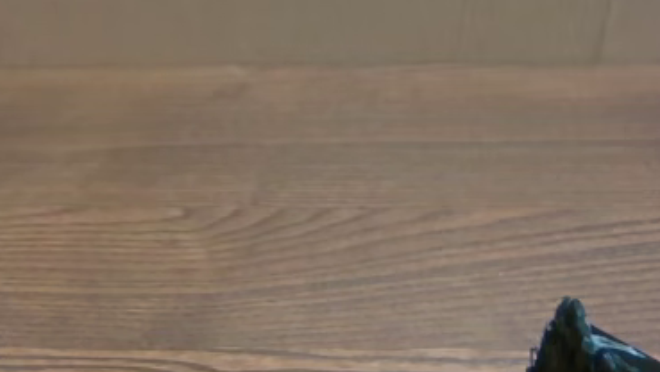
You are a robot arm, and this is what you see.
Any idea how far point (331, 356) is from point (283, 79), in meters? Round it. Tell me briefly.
Best guess: 0.34 meters.
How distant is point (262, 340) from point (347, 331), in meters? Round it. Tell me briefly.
Just about 0.05 meters.
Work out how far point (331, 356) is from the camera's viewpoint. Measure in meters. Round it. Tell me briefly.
0.31 meters from the camera.
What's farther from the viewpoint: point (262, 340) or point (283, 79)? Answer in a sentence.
The farther one is point (283, 79).
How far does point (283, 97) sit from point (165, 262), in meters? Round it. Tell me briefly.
Best guess: 0.24 meters.
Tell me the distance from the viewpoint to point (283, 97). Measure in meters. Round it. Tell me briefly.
About 0.55 meters from the camera.
